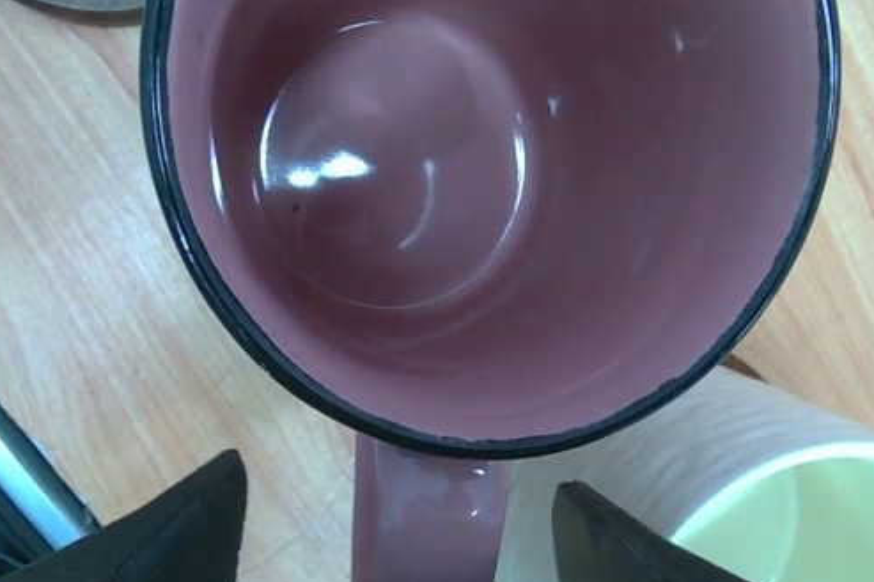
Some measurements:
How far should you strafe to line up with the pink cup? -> 0.8 in right, approximately.
